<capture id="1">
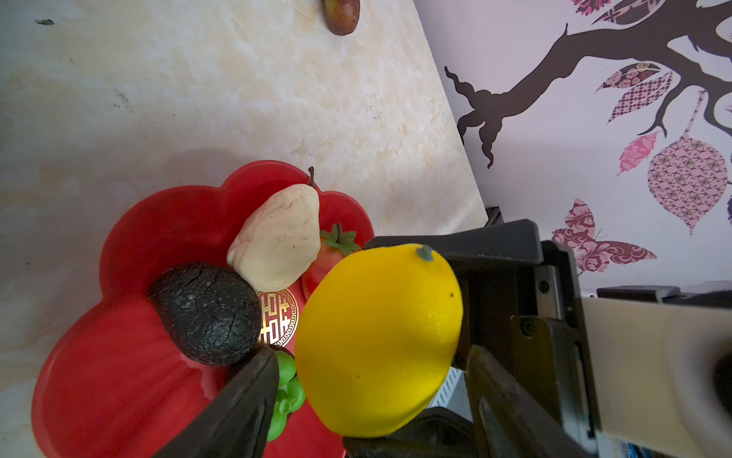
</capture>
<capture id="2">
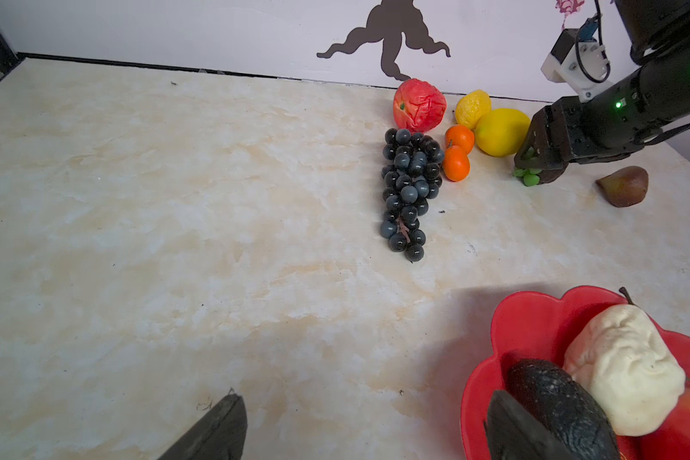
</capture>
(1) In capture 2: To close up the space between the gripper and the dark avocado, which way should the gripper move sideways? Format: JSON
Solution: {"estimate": "right"}
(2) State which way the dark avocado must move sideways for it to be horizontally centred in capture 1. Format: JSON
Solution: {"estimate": "right"}
